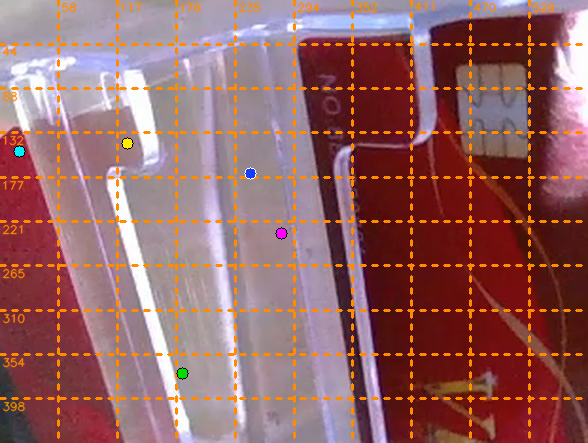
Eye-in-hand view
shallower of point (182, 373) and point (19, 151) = point (19, 151)
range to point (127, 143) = 5.5 inches
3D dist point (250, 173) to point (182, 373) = 1.8 inches
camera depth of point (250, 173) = 5.9 inches
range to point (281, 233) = 6.2 inches
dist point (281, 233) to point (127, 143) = 1.5 inches
